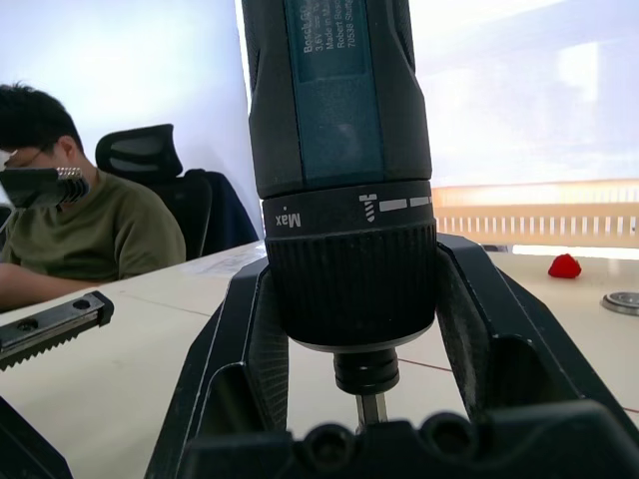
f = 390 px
how far the point at (335, 233) from the point at (371, 239)
Measure in cm. Return JSON.
=> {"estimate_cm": 0.7}
What's the distance from my viewpoint to the point at (238, 366)? Measure in cm. Return JSON.
=> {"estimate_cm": 6.1}
Say how far the point at (238, 366) is from the point at (290, 91). Measure in cm. Return JSON.
=> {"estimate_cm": 5.1}
Measure how far the point at (513, 376) and the point at (305, 308) are from each other. Measure in cm. Return JSON.
=> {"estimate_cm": 4.0}
How far into the scene is the point at (305, 308), counting from the camera? Measure in cm. Return JSON.
=> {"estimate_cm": 8.1}
From where the camera is, is the point at (290, 315) the more distant one compared to the point at (513, 376)? Return JSON.
=> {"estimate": true}
Quick one: depth of the point at (371, 239)? Measure in cm. Return JSON.
=> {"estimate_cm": 7.6}
Range to the point at (290, 91)? Measure in cm. Return JSON.
=> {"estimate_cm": 7.6}
